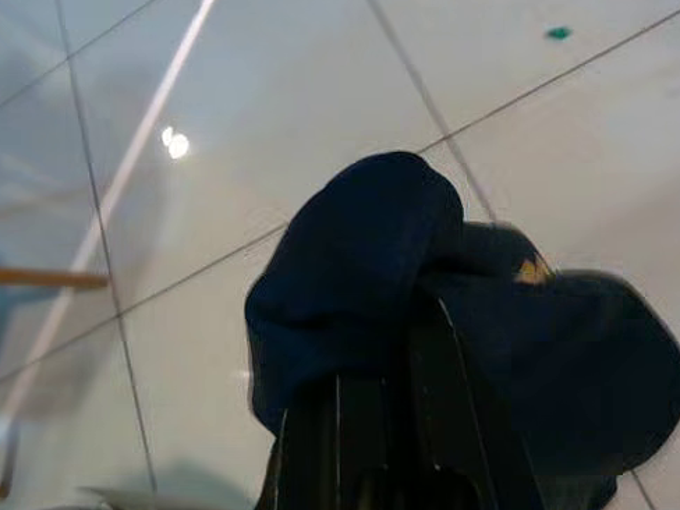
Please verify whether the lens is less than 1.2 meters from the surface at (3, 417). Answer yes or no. yes
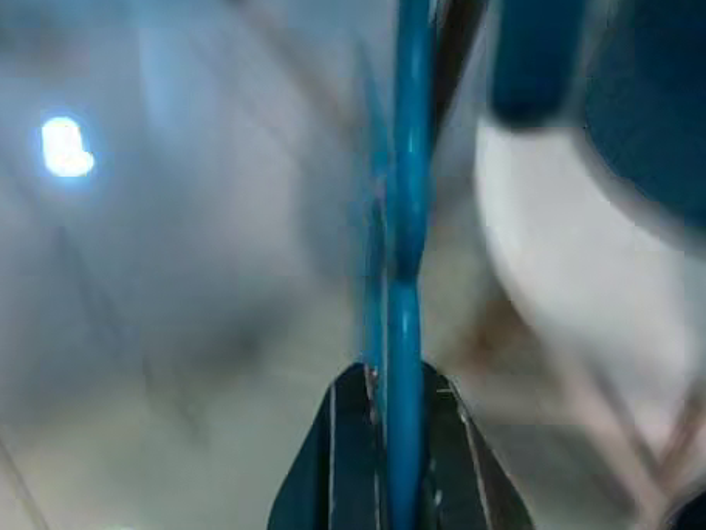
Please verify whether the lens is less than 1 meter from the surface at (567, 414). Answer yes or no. yes
